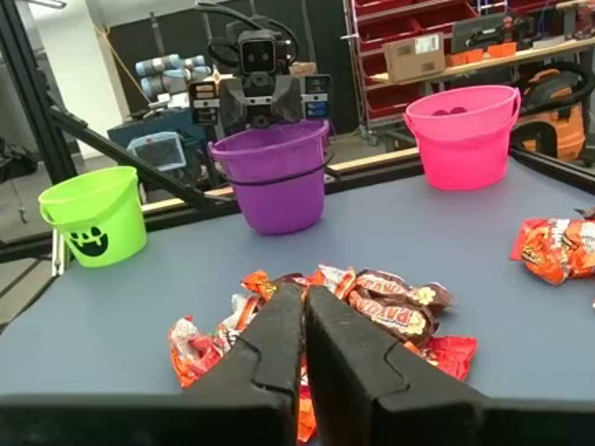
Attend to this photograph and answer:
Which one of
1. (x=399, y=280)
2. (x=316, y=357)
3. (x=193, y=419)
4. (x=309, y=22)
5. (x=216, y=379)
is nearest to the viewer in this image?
(x=193, y=419)

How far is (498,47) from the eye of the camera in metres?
3.115

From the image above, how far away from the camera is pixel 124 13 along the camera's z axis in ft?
14.810

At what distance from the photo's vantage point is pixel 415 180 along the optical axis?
0.734 m

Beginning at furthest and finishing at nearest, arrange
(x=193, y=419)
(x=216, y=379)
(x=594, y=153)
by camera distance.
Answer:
(x=594, y=153) > (x=216, y=379) > (x=193, y=419)

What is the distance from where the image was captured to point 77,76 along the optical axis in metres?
4.658

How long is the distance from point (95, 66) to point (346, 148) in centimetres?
285.8

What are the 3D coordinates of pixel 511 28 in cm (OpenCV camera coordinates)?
(150.3, -137.6, 323.7)

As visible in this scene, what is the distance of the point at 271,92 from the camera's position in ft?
1.860

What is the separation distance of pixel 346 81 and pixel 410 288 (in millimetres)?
4509

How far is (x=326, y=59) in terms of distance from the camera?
4563 mm

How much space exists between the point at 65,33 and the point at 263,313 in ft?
18.036

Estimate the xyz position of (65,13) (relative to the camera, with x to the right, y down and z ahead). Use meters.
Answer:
(-2.458, -2.225, 4.502)

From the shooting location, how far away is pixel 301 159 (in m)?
0.563

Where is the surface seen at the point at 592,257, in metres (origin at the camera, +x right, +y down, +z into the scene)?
(0.255, 0.030, 0.401)

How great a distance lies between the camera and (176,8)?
14.790 ft

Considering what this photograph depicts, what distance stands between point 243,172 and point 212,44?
0.189 m

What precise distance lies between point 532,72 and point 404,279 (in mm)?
3505

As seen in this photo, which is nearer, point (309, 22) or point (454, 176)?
point (454, 176)

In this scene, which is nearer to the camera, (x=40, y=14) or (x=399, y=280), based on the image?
(x=399, y=280)

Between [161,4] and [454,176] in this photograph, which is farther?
[161,4]

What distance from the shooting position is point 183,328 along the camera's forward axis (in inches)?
15.20

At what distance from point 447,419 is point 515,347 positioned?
13.26 inches
